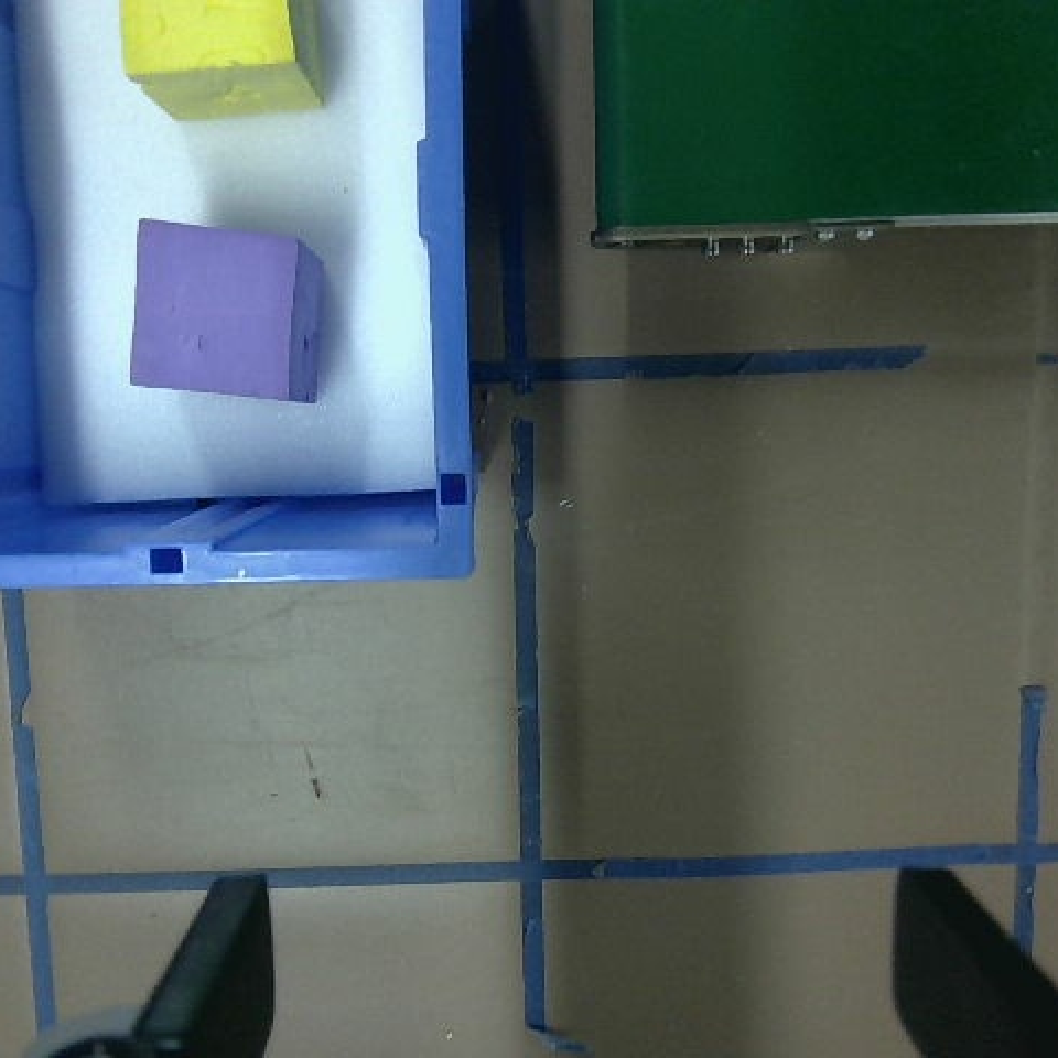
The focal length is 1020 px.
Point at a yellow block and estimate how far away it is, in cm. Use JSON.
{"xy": [219, 56], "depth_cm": 36.5}
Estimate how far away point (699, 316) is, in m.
0.455
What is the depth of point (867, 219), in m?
0.388
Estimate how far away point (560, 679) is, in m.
0.469
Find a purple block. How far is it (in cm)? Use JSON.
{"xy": [223, 307], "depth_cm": 37.1}
